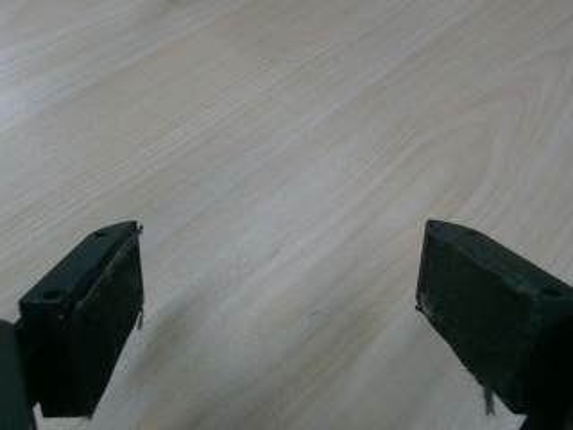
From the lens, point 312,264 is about 5.1 inches away.
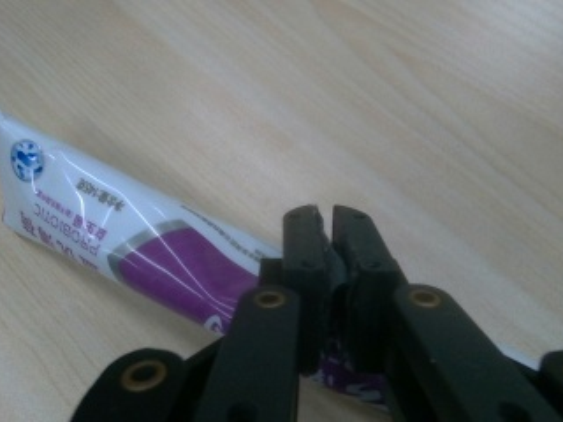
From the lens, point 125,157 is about 6.2 inches away.
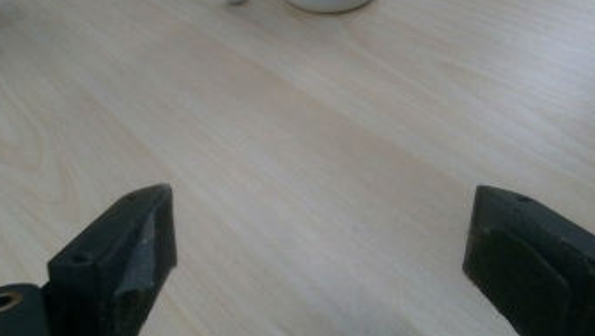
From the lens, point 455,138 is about 7.3 inches away.
